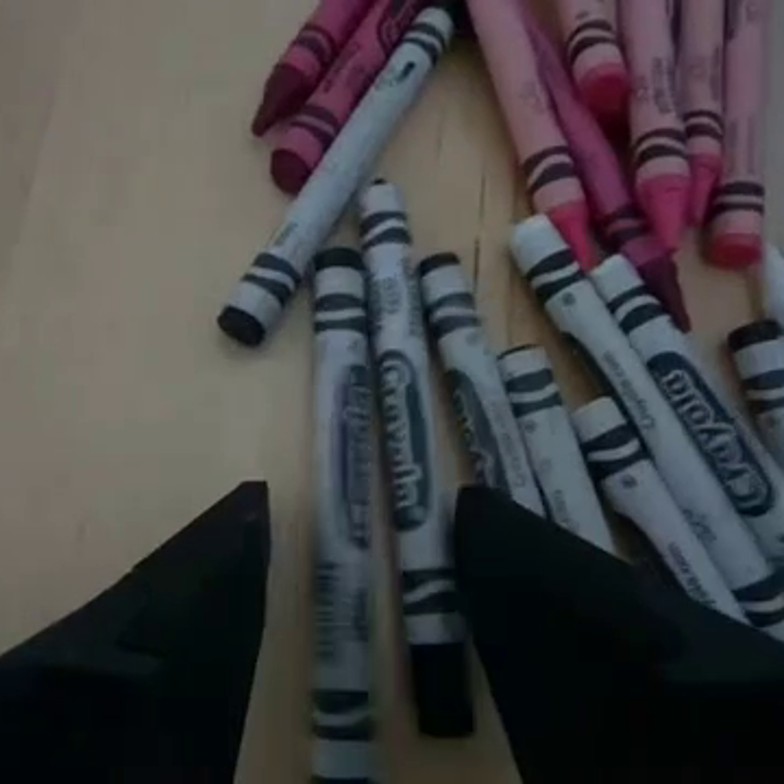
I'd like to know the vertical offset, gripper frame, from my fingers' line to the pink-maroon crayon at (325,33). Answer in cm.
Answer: I'd say 7.5cm up.
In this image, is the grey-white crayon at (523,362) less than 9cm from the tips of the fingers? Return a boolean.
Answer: True
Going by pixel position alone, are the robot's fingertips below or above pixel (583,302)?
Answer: In the picture, the robot's fingertips are below pixel (583,302).
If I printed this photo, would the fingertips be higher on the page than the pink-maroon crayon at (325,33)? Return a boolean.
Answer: False.
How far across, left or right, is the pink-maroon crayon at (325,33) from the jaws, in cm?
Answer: From here, 0.6cm left.
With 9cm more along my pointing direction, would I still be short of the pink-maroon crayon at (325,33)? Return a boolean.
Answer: False
